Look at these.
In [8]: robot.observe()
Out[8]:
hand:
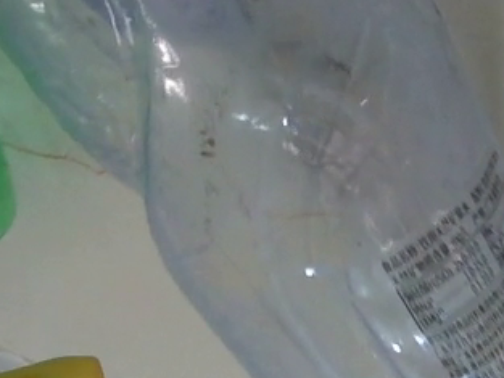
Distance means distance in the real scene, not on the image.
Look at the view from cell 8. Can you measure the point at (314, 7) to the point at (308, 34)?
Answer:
Around 0.5 centimetres, point to point.
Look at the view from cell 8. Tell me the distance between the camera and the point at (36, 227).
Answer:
Estimated at 16.4 centimetres.
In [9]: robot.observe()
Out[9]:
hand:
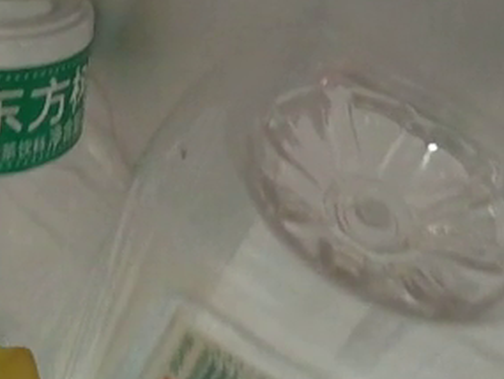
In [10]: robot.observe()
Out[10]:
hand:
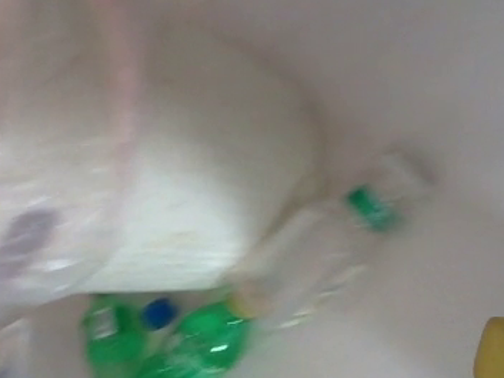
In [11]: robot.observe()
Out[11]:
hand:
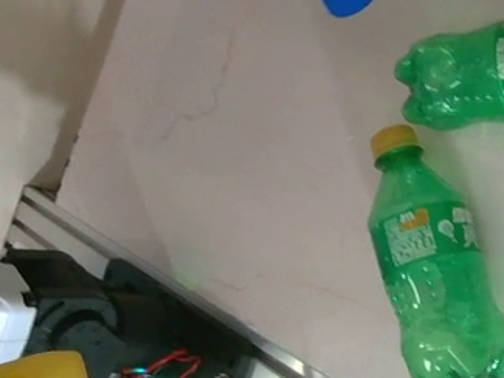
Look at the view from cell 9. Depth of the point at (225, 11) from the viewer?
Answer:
I'd say 12.3 centimetres.
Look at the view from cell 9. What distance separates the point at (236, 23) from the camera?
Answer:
About 12.3 centimetres from the camera.
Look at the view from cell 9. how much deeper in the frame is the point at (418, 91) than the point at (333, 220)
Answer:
2.5 centimetres, approximately.
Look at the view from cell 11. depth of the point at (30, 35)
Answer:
Somewhere near 70.9 centimetres.
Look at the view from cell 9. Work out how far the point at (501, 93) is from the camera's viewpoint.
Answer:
Estimated at 11.0 centimetres.
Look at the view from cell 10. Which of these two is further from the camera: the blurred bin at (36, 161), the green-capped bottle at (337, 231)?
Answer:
It's the green-capped bottle.
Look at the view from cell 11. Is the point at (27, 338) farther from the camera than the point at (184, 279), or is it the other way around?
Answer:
My answer is the point at (184, 279).
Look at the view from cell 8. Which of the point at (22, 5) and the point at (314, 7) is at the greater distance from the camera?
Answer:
The point at (22, 5), by depth.
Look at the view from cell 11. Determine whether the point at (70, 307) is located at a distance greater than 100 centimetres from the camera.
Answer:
no
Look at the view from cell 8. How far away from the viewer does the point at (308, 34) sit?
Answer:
Roughly 10.7 centimetres from the viewpoint.
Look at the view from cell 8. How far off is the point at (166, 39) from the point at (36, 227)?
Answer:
About 7.0 centimetres apart.
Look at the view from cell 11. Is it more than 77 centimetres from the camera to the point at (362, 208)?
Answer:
no
